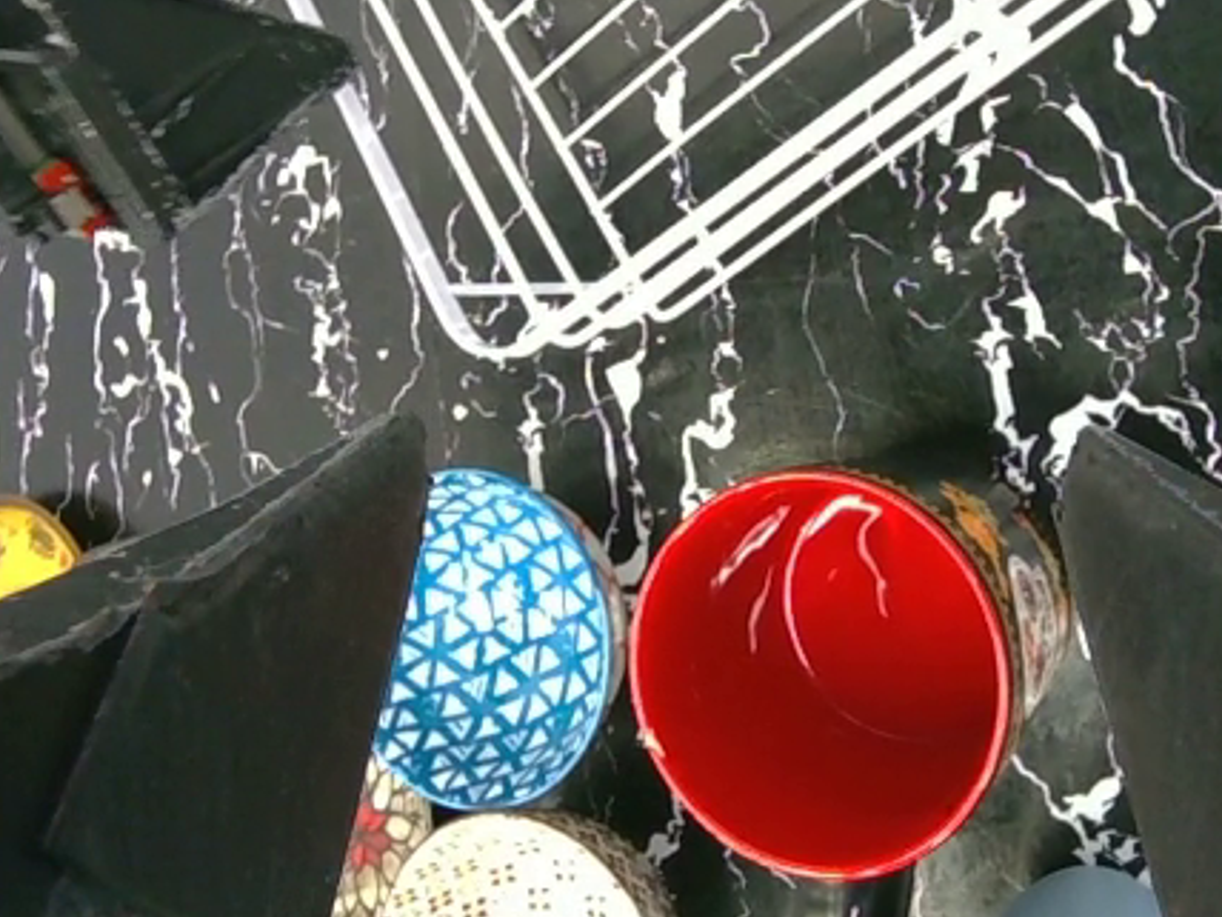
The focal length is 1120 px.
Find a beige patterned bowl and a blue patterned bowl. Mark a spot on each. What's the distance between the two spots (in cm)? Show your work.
Beige patterned bowl: at (509, 895), depth ≈ 36.9 cm
Blue patterned bowl: at (509, 664), depth ≈ 40.0 cm
Offset in the image plane ≈ 6.8 cm
Depth offset = 40.0 − 36.9 = 3.1 cm
Straight-line distance = √(offset in the image plane² + depth offset²) = √(6.8² + 3.1²) = 7.5 cm
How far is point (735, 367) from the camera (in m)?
0.423
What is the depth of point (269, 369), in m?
0.514
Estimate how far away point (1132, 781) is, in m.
0.123
